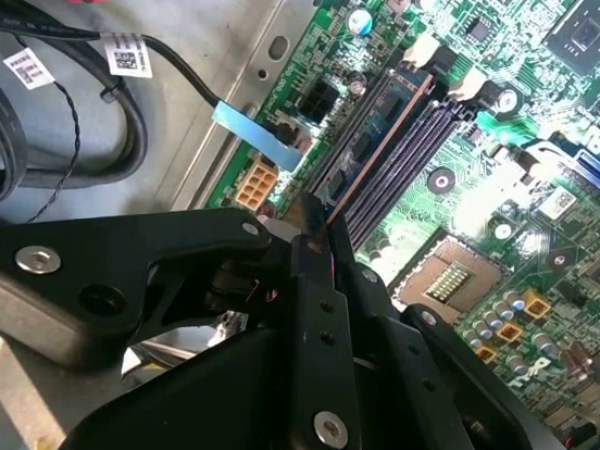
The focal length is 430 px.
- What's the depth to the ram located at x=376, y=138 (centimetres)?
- Approximately 16.8 cm
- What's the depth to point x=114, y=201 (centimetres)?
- Approximately 20.0 cm
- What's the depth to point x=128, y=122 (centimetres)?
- Approximately 17.8 cm
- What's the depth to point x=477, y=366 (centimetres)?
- Approximately 10.2 cm
